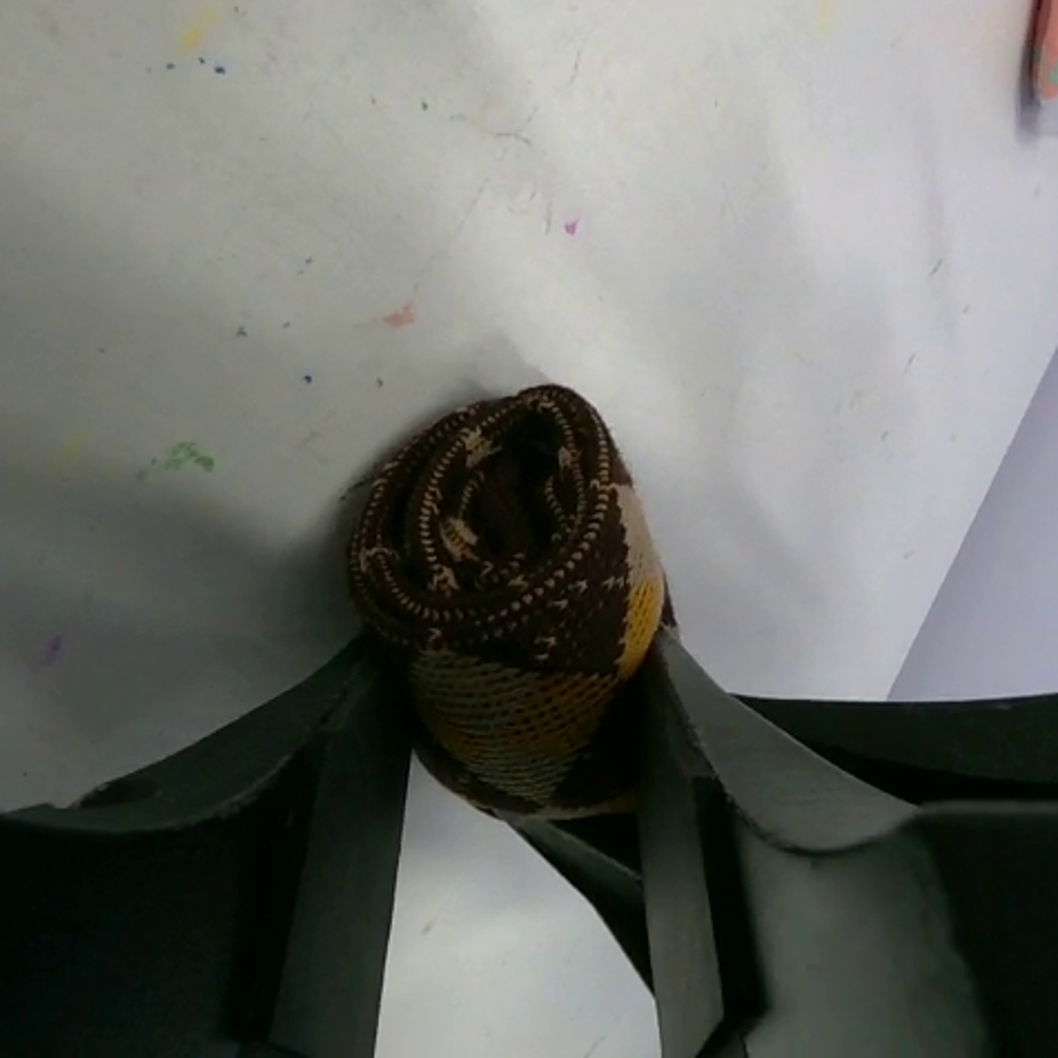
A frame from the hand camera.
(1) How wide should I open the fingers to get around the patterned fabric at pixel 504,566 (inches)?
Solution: 1.6
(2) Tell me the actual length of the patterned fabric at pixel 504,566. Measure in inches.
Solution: 2.6
